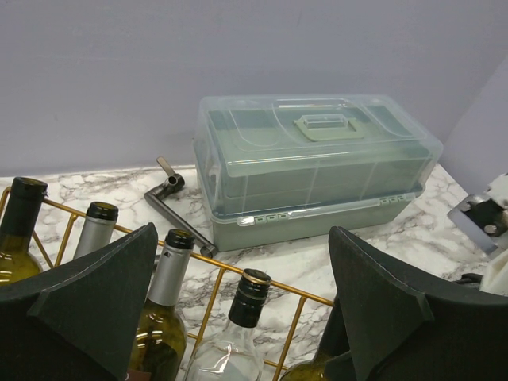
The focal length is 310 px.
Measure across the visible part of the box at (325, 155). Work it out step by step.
Actual span ≈ 42.3 cm
Endpoints: (199, 177), (434, 137)
Apparent span = √((434 - 199)² + (177 - 137)²) = 238 px
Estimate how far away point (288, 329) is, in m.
0.485
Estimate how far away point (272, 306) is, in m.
0.508
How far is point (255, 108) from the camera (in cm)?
52.6
